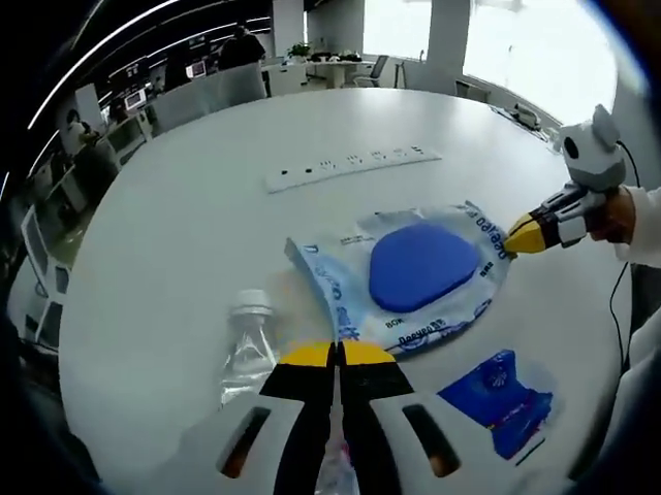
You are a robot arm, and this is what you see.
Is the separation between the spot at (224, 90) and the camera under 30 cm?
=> No.
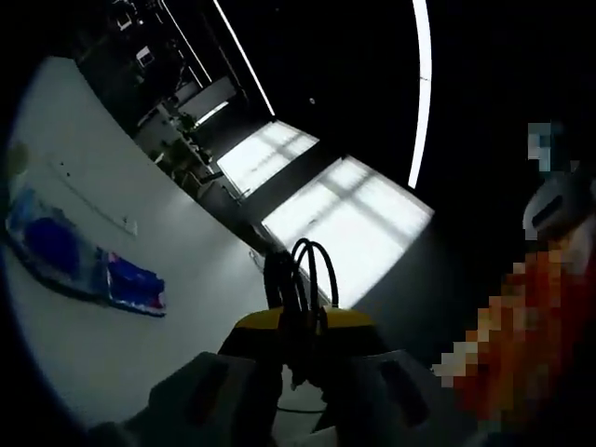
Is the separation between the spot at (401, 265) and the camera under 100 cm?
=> No.
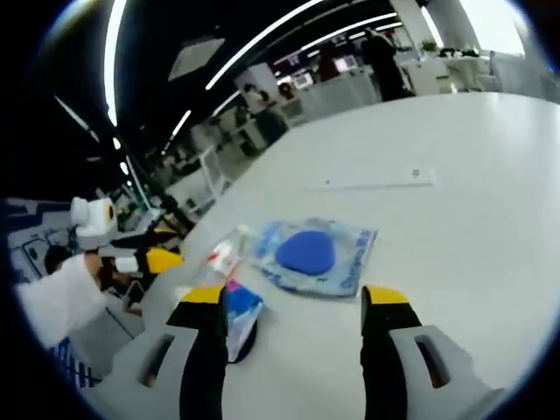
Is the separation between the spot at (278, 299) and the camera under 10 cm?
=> No.
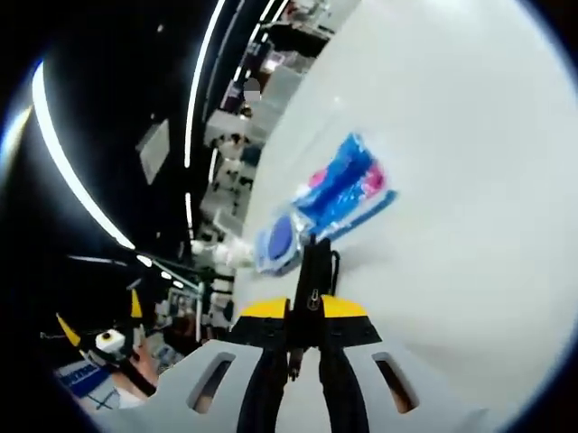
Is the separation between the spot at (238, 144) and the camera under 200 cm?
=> No.
